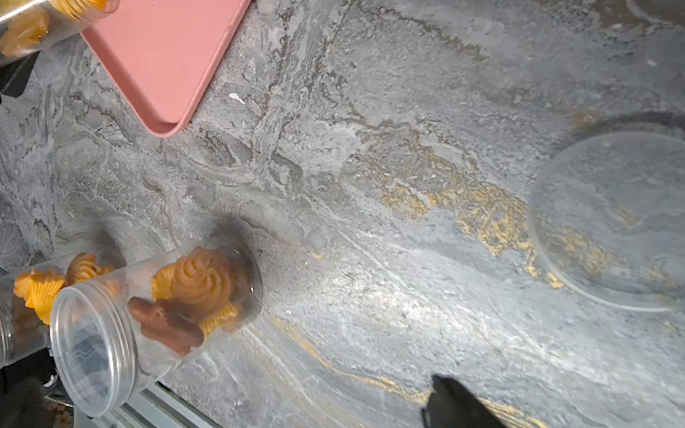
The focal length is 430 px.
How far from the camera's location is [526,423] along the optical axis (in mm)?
237

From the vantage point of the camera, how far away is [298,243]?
0.280m

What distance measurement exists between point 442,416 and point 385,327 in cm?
15.3

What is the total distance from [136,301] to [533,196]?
0.661 ft

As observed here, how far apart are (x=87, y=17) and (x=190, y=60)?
8.0 centimetres

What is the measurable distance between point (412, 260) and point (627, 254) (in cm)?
8.6

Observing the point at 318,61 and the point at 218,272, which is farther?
the point at 218,272

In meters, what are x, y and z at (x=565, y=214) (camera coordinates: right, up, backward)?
(0.090, 0.002, -0.212)

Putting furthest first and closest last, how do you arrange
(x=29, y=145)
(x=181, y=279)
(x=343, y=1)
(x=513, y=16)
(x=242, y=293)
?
(x=29, y=145), (x=242, y=293), (x=181, y=279), (x=343, y=1), (x=513, y=16)

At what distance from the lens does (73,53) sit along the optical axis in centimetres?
36.7

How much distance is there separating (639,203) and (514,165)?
0.143 feet

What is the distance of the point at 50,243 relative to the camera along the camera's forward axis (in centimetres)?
44.7

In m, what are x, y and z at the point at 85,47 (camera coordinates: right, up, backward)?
(-0.243, 0.147, -0.355)

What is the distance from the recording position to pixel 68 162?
0.403m

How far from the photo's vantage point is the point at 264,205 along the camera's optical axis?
287 millimetres

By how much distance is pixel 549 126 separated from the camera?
0.680ft

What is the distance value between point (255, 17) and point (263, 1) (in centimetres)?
1.0

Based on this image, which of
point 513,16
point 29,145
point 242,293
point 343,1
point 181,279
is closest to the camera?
point 513,16

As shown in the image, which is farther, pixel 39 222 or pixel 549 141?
pixel 39 222

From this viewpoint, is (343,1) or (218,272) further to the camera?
(218,272)

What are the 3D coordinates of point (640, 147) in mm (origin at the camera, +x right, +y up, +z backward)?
(110, 26, -196)

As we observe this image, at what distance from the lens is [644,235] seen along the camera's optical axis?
20.2 centimetres

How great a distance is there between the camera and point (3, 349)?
0.936ft
